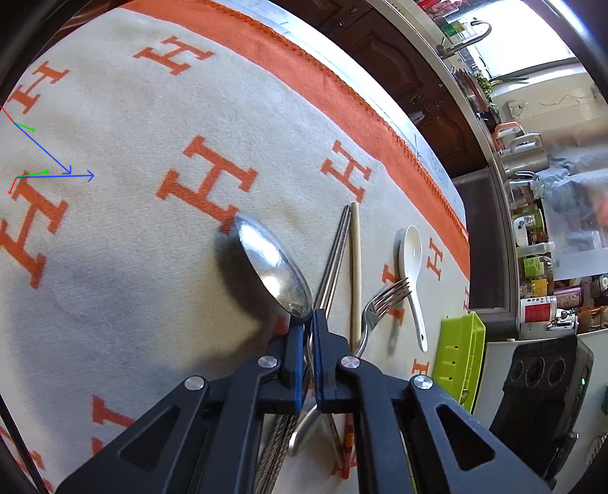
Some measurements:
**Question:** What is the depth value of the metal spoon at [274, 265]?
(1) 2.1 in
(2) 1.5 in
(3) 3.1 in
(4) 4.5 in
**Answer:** (4)

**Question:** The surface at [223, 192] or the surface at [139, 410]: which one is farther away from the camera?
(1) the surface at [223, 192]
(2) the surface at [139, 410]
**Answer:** (1)

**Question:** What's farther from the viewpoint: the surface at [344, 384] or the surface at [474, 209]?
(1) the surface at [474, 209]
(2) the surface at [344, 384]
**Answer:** (1)

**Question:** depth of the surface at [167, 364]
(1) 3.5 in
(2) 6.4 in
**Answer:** (1)

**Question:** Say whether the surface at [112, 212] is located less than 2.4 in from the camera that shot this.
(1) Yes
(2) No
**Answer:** (2)

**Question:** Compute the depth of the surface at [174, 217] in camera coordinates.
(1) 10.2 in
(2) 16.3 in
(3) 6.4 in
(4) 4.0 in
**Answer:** (4)

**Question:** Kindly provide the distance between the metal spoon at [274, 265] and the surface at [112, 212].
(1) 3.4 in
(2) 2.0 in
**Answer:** (1)

